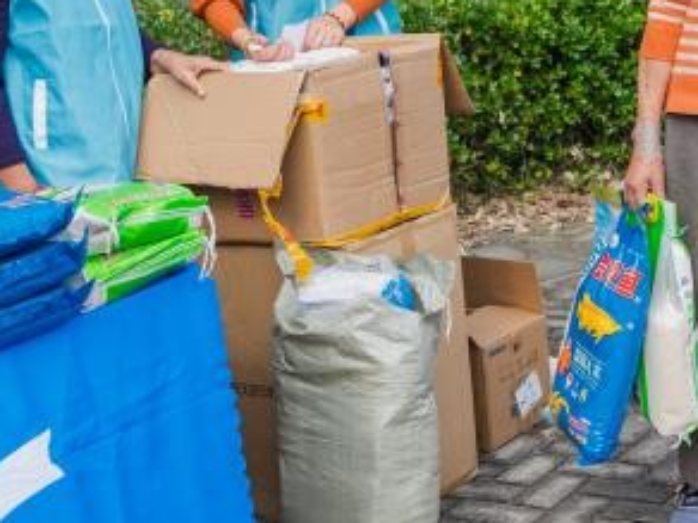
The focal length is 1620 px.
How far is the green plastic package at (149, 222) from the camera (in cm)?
311.1
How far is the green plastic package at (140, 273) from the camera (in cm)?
307.0
